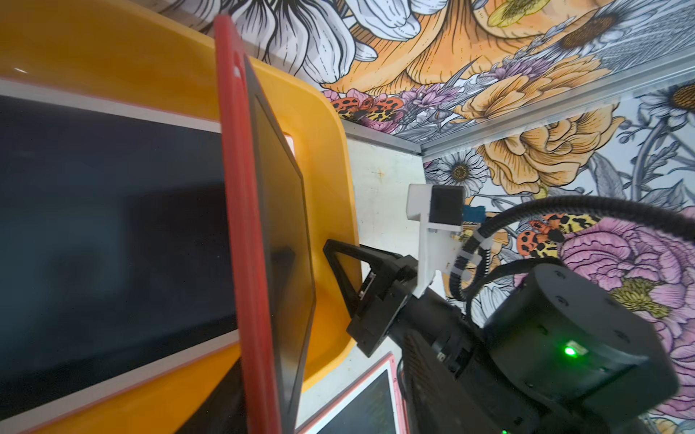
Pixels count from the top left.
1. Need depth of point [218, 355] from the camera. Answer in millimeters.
I'd say 206 millimeters.
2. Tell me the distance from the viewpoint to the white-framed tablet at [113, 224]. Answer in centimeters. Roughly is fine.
Depth: 17 centimeters.
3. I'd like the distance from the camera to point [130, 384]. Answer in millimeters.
It's 169 millimeters away.
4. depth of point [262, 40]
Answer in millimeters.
It's roughly 235 millimeters from the lens.
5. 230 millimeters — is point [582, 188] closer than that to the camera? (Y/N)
N.
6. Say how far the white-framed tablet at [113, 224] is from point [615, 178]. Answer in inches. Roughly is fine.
Around 29 inches, point to point.
